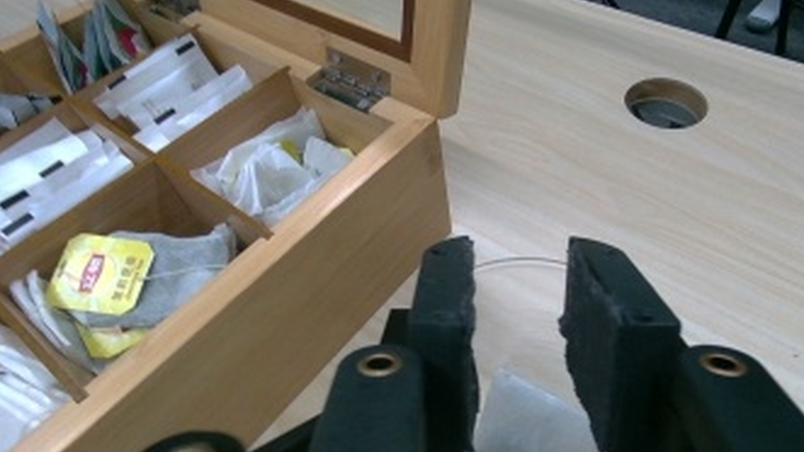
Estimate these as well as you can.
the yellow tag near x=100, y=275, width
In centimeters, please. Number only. 3.1
